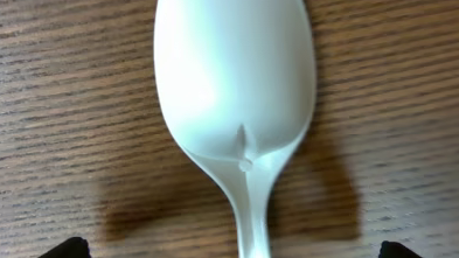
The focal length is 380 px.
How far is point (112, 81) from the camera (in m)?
0.092
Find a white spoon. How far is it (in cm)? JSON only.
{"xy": [233, 34], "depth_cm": 8.2}
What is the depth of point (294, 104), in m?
0.088
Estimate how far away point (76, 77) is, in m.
0.092
